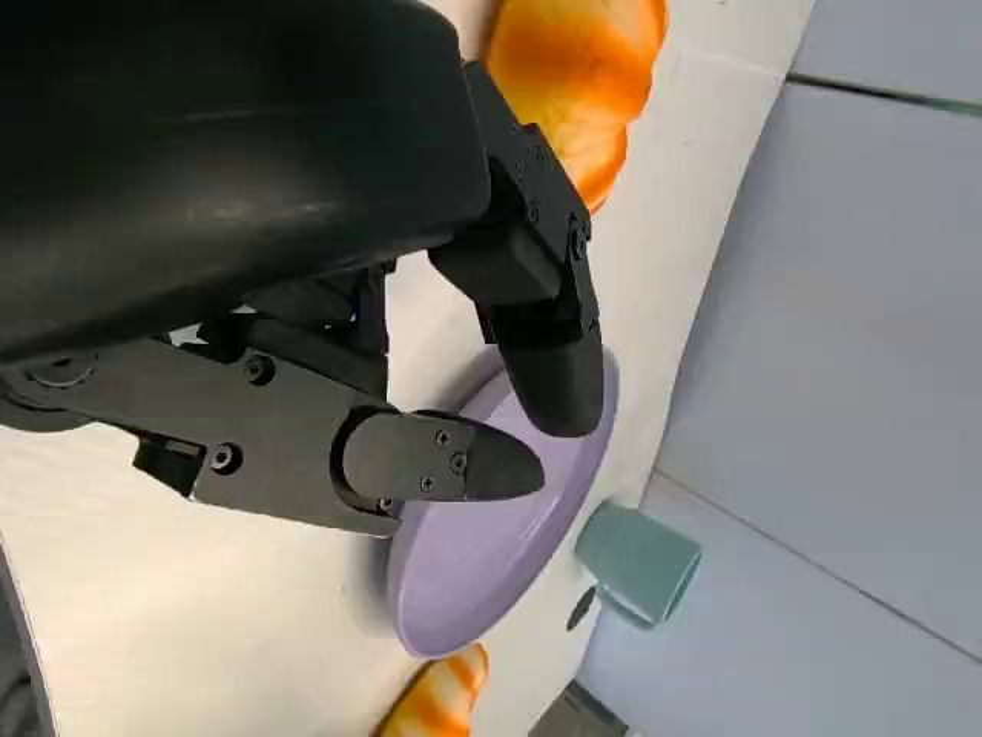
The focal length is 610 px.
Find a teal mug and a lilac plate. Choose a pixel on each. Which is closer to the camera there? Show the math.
Teal mug: pixel (637, 567), depth ≈ 50.3 cm
Lilac plate: pixel (491, 538), depth ≈ 37.3 cm
Comparison: 37.3 < 50.3
Answer: lilac plate
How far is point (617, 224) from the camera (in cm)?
33.8
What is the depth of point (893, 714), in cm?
53.9
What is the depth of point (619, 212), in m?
0.33
